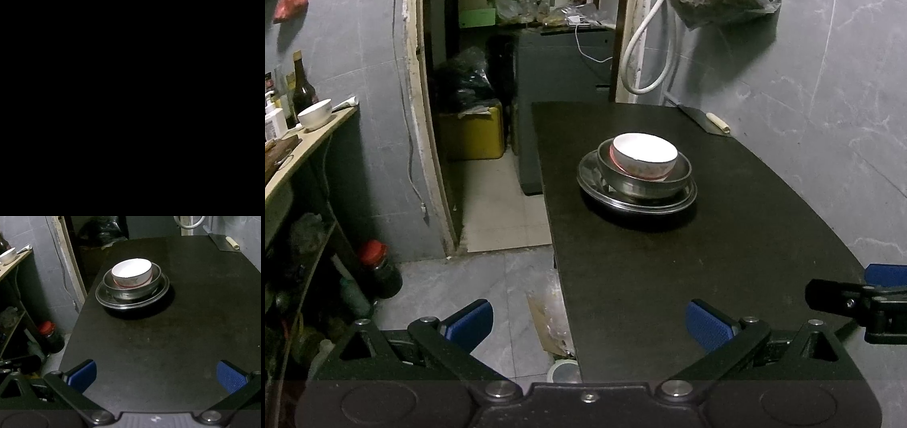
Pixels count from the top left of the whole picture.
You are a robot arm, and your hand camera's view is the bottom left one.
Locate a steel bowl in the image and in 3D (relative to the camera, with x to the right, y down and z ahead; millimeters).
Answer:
(126, 290), at (-8, -62, 363)

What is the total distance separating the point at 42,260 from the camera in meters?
1.099

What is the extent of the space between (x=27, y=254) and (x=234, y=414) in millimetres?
1270

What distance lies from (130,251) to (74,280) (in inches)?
26.48

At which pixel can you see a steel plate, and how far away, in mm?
[103,296], 407 mm

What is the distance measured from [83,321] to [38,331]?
1.081m

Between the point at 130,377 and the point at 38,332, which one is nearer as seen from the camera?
the point at 130,377

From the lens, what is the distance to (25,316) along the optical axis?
1.246 m

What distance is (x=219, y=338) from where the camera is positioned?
304 millimetres

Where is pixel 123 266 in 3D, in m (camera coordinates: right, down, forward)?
(-0.017, -0.122, 0.406)

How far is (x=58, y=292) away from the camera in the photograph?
126.6cm

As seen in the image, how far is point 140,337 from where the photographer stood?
34.3cm

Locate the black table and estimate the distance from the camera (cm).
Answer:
[192, 338], 31.8 cm

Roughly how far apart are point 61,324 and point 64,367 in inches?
48.72

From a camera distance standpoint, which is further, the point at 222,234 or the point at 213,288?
the point at 222,234

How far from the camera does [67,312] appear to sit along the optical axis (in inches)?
54.72

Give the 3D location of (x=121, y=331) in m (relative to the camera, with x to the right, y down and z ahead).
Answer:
(-0.018, 0.018, 0.363)

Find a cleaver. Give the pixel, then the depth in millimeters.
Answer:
[226,242], 606 millimeters

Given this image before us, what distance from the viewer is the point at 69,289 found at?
1.252m

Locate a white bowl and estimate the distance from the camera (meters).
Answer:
[132,273], 0.373 meters

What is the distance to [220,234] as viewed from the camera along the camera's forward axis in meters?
0.719

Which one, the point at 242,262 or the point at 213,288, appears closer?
the point at 213,288
